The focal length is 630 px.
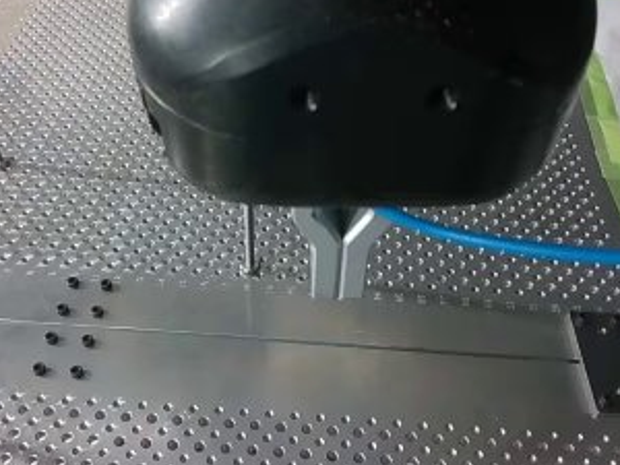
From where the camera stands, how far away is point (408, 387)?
0.512 meters

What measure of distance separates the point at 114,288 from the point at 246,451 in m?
0.199

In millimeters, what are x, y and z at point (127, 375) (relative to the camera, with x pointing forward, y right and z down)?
(505, -149, 116)

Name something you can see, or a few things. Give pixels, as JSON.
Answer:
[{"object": "cable", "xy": [515, 244]}]

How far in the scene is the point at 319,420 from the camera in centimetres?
49.2

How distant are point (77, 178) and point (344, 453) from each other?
1.312 ft

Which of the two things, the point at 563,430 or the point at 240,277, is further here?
the point at 240,277

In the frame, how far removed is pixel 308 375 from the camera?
515 millimetres

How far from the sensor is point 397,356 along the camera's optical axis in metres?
0.533

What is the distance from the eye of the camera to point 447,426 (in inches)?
19.48

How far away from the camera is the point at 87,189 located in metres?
0.652

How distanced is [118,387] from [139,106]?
0.379m

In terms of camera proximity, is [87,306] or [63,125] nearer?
[87,306]

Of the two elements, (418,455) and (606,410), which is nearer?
(418,455)

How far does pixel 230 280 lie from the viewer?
1.900 feet

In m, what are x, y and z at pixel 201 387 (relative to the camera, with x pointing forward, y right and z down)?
(0.501, -0.087, 0.125)

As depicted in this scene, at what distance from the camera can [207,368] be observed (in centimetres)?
51.4

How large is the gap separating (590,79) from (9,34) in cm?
77.5
